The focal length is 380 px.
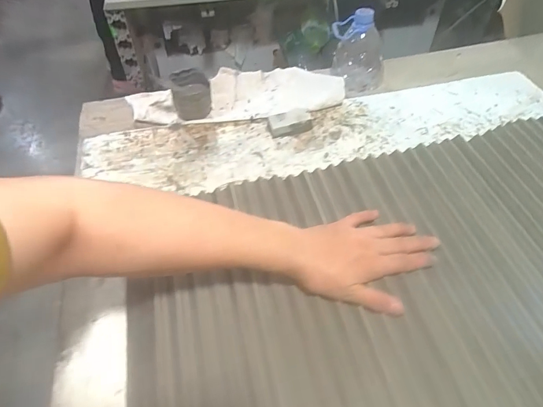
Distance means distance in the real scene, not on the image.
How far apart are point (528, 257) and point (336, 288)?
0.220 meters

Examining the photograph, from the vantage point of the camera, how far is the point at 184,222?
0.305m

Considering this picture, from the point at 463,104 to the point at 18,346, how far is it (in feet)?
4.999

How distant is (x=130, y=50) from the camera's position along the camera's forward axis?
48.95 inches

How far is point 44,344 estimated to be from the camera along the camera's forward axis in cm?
134.5

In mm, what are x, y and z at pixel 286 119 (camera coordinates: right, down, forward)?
(25, -139, 635)

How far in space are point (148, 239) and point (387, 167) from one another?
34.6cm

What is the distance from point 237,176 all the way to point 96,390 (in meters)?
0.327

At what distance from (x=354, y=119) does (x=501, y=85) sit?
30.6 centimetres

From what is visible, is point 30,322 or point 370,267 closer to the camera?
point 370,267

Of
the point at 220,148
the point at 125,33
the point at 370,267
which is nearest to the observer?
the point at 370,267

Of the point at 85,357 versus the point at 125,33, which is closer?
the point at 85,357

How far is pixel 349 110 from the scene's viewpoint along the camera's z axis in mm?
684

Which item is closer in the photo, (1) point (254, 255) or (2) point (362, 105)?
(1) point (254, 255)

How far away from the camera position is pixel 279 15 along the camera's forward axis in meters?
1.504

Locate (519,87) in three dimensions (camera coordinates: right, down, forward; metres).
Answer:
(0.466, -0.219, 0.721)

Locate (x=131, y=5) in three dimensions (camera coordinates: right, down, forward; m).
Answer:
(-0.408, -0.578, 1.115)

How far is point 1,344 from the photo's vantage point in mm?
1295

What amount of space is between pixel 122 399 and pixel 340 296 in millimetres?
239

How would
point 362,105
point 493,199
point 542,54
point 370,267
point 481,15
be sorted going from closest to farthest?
point 370,267 → point 493,199 → point 362,105 → point 542,54 → point 481,15

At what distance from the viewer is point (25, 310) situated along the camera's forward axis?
1.334m

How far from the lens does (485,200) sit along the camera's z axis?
463mm

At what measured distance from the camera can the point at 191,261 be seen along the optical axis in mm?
315
